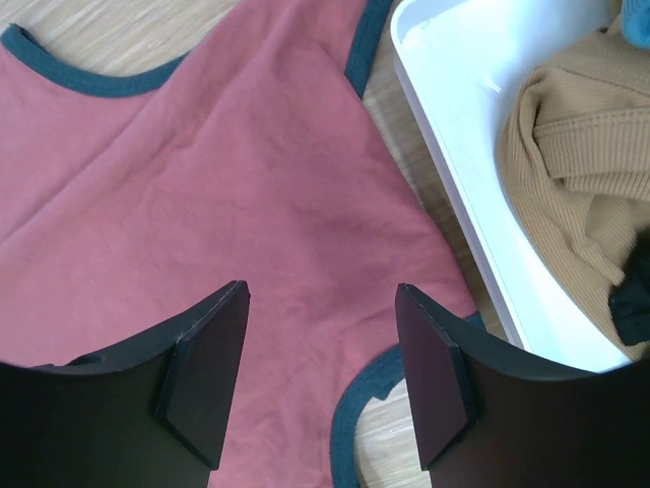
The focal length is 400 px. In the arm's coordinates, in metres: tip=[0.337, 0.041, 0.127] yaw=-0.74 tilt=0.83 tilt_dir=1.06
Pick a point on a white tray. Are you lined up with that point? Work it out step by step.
White tray: at (468, 53)
Spot straight below the gripper: (363, 259)
Gap right in the picture ≈ 0.058 m
Gap up in the picture ≈ 0.111 m
Picture right, in the arm's axes = (cos(yaw), sin(yaw)) = (cos(-0.74), sin(-0.74)) = (0.738, -0.674)
Picture up, in the arm's axes = (-sin(yaw), cos(yaw)) = (0.674, 0.738)
Move = gap right × picture right + gap up × picture up = 0.058 × (0.738, -0.674) + 0.111 × (0.674, 0.738) = (0.118, 0.043) m
Target = tip + move = (0.337, 0.041) + (0.118, 0.043) = (0.455, 0.084) m
Distance to move = √(0.118² + 0.043²) = 0.126 m
Lined up (within 0.02 m)? 0.126 ≥ 0.02, so no
